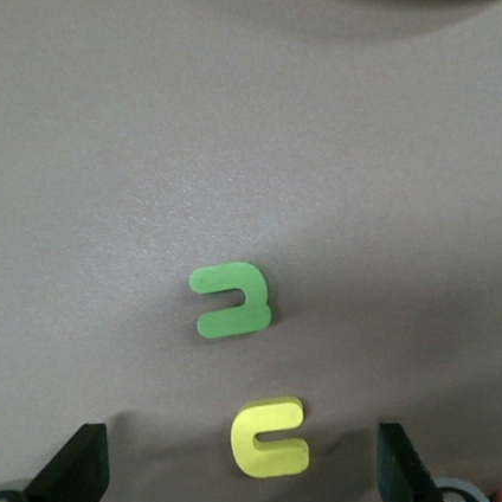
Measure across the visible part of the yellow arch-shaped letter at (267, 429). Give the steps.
True span ~ 2.4 cm
Endpoints: (263, 401), (274, 476)
Span in pixels = sqrt((274 - 263)**2 + (476 - 401)**2) = 76 px
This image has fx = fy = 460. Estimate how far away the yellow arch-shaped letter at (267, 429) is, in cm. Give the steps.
Distance = focal length * true span / span in pixels = 460 * 2.4 / 76 = 14.5 cm
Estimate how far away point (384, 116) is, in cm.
15.5
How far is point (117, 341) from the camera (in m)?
0.16
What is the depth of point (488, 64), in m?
0.15
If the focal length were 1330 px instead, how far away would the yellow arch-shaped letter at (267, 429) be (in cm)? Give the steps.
Distance = focal length * true span / span in pixels = 1330 * 2.4 / 76 = 42.0 cm
